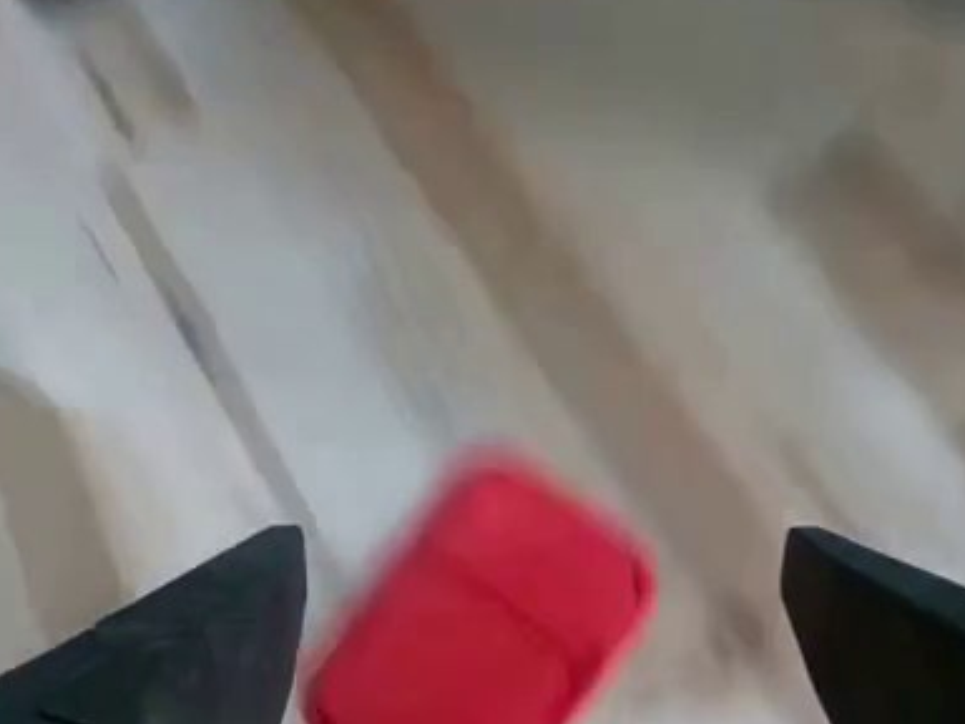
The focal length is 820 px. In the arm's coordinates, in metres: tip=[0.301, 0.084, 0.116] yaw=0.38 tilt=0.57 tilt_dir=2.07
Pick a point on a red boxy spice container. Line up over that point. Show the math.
Red boxy spice container: pixel (481, 642)
Going straight down, the gripper lands at: (549, 571)
Error right in the image: about -0.013 m
Error up in the image: about -0.013 m
Image right, in the arm's axes = (cos(yaw), sin(yaw)) = (cos(0.38), sin(0.38)) = (0.929, 0.371)
Image up, in the arm's axes = (-sin(yaw), cos(yaw)) = (-0.371, 0.929)
Move = error right * image right + error up * image up = -0.013 * (0.929, 0.371) + (-0.013) * (-0.371, 0.929) = (-0.007, -0.017) m
Target = tip + move = (0.301, 0.084) + (-0.007, -0.017) = (0.294, 0.067) m
Length of the move = sqrt((-0.007)^2 + (-0.017)^2) = 0.018 m
Lined up before moving (within 0.02 m)? 0.018 < 0.02, so yes
